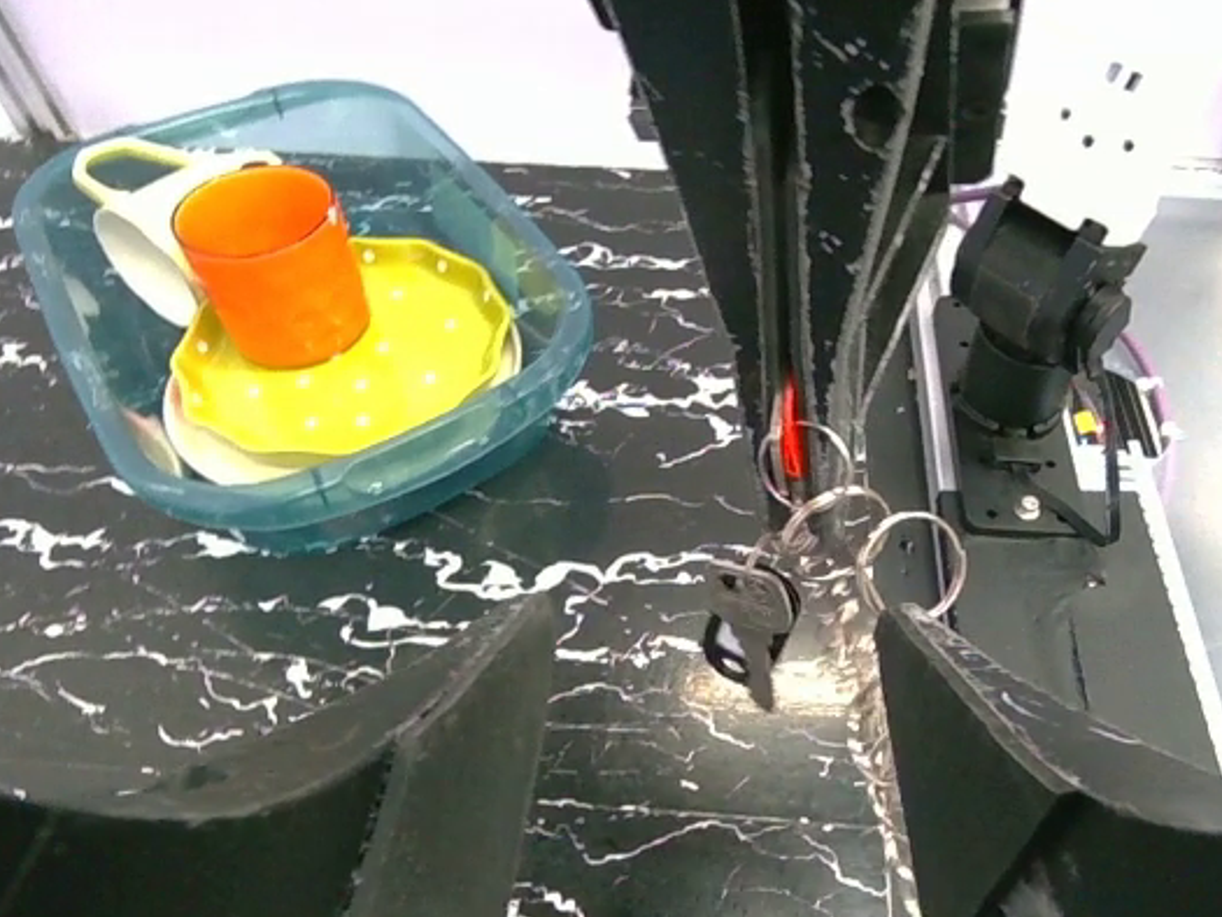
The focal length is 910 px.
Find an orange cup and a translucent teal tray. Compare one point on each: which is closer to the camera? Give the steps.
Orange cup: pixel (261, 231), depth: about 52.8 cm
Translucent teal tray: pixel (343, 129), depth: about 65.3 cm
Comparison: 52.8 < 65.3
Answer: orange cup
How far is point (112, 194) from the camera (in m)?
0.552
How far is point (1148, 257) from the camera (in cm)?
67.6
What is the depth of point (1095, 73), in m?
0.405
